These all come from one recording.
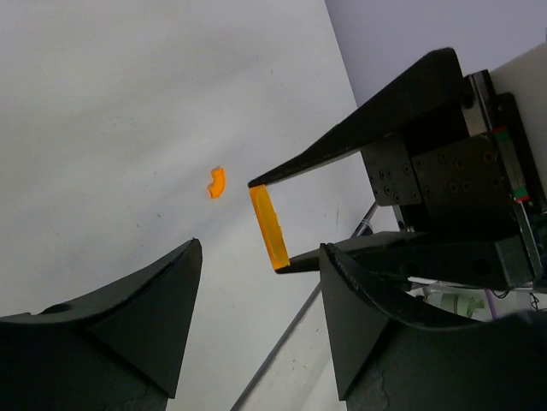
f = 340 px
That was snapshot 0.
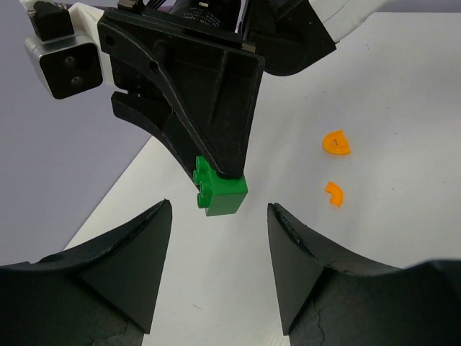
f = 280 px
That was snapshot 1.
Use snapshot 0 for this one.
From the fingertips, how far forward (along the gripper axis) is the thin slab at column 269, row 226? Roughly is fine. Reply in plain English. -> Around 23mm to go.
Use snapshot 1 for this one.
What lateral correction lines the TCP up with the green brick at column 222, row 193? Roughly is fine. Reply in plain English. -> 2mm to the right, roughly.
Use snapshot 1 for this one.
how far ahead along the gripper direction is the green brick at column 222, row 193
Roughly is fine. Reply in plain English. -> 6mm or so.
